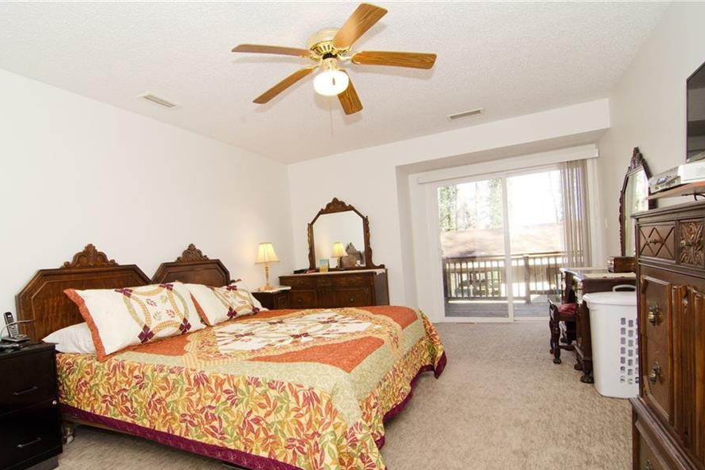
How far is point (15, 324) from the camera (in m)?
2.088
